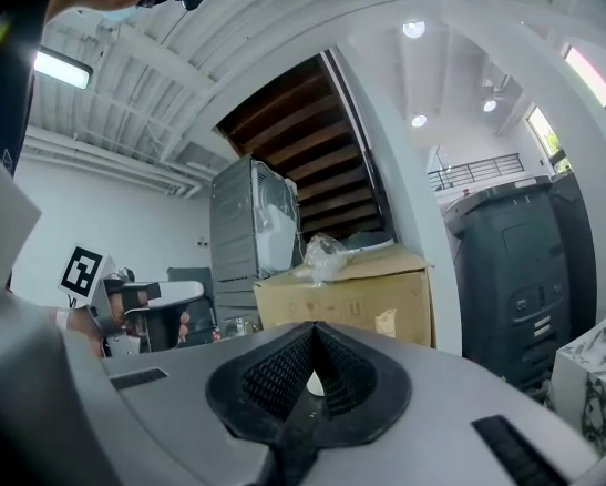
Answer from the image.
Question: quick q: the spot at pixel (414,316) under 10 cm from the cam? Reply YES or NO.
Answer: NO.

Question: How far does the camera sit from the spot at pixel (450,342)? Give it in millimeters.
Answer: 398 mm, roughly.

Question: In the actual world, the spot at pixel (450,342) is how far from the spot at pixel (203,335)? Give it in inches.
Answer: Around 98.6 in.

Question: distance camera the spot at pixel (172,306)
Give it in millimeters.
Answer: Estimated at 175 mm.

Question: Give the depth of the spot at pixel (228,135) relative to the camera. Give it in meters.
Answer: Somewhere near 1.583 m.

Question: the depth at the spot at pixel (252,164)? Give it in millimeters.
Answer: Depth: 1054 mm.

